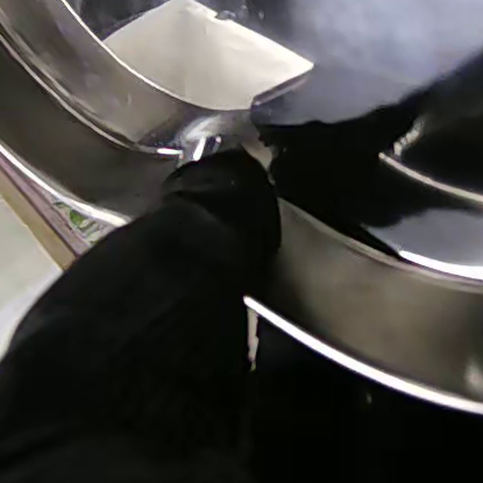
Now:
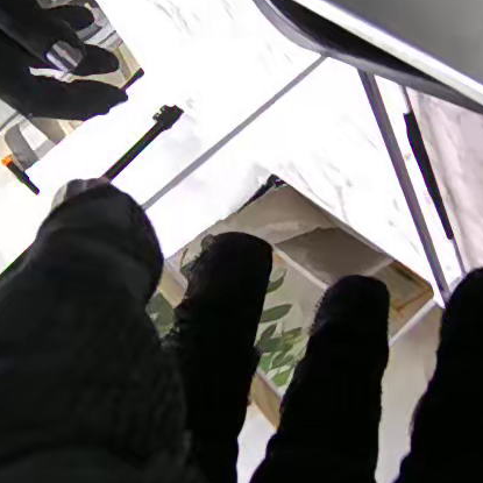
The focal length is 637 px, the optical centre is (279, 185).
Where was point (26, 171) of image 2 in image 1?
out of view
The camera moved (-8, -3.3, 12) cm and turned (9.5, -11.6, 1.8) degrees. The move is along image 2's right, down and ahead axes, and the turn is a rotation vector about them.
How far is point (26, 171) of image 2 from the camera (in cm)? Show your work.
Same point in image 1: out of view, so can't triangulate
Depth by eye ≈ 143.0 cm
